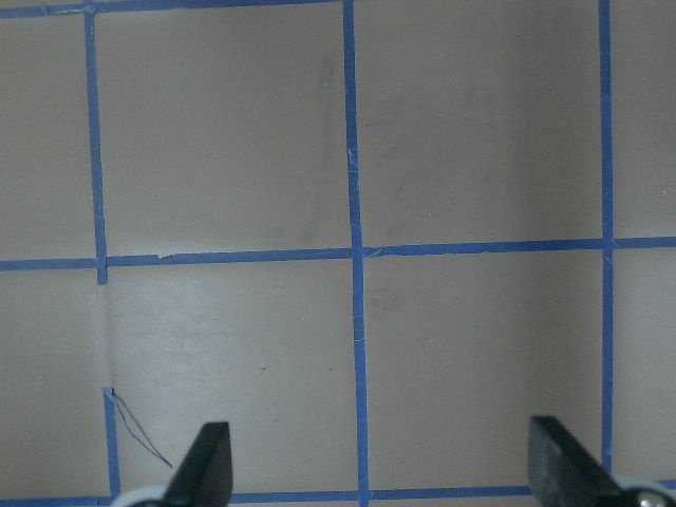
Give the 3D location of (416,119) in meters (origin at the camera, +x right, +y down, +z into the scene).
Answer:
(0.072, -0.126, 0.462)

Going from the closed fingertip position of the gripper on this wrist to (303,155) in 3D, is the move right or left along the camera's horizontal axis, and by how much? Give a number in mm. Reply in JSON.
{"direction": "left", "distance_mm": 46}

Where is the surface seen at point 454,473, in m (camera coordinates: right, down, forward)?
(0.112, 0.217, 0.483)

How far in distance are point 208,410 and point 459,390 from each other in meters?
0.246

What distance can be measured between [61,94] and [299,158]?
234mm

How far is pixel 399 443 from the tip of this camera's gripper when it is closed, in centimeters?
34.9

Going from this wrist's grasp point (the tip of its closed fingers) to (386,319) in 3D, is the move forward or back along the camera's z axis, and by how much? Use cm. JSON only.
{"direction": "forward", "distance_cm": 31.4}

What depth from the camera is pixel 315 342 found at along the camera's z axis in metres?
0.477

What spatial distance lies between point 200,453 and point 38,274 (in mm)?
438

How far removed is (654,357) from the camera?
1.551 feet

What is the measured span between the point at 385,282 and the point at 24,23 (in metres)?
0.421

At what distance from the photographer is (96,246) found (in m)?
0.474

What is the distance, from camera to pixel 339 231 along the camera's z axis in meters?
0.470

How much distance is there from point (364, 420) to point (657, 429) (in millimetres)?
286

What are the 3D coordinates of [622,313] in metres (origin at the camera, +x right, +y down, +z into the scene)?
(0.271, 0.057, 0.471)

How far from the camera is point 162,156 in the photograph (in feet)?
1.533

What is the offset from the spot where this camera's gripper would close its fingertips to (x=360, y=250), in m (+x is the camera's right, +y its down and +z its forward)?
(0.008, -0.060, 0.310)

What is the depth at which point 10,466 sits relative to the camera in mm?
490

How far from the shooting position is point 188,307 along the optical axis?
476mm

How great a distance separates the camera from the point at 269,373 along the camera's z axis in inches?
18.86

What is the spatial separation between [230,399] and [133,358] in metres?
0.103

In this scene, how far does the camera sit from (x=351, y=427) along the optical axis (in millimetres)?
481
